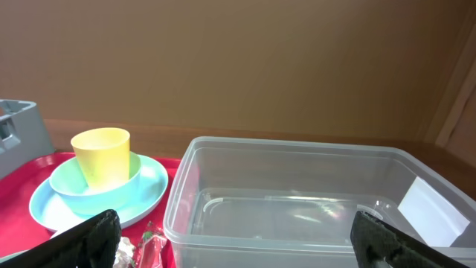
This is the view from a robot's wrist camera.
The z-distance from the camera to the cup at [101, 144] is thirty-four centimetres.
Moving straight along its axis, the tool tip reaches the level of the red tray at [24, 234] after fourteen centimetres.
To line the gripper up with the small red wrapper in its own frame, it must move sixteen centimetres down.
